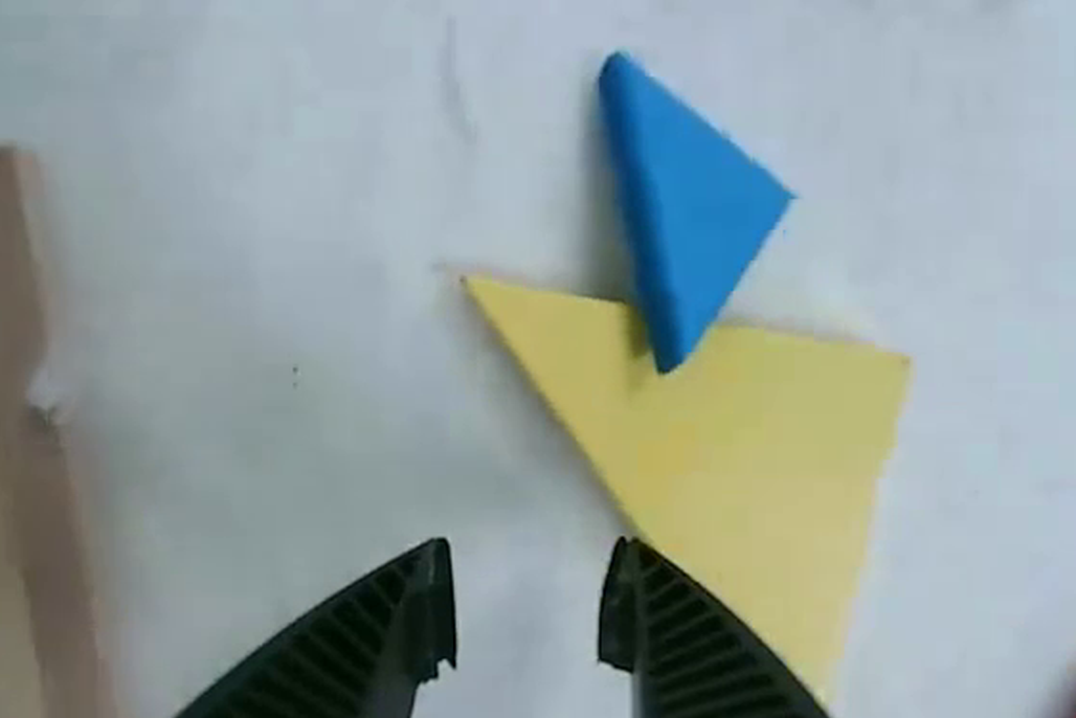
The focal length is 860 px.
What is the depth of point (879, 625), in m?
0.151
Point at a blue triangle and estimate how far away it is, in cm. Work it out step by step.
Position in the image: (688, 203)
Opposite edges: (623, 216), (782, 184)
Size in the image = √((782 - 623)² + (216 - 184)²) = 162 px
Physical size ≈ 2.5 cm
Distance = focal length · physical size / size in the image = 860 · 2.5 / 162 = 13.3 cm
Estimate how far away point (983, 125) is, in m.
0.140
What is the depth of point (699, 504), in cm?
14.2
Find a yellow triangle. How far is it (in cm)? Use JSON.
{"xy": [726, 435], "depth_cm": 14.1}
